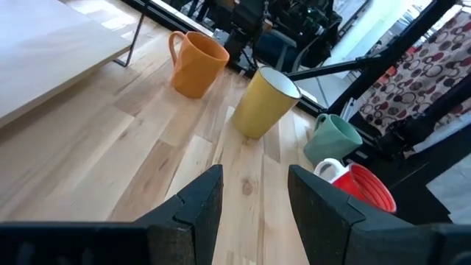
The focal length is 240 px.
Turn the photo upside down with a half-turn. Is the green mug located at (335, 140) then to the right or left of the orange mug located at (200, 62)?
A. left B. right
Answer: A
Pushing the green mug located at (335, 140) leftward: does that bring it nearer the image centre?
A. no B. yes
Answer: B
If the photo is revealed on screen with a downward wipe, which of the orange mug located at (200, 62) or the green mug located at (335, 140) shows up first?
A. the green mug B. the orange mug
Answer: B
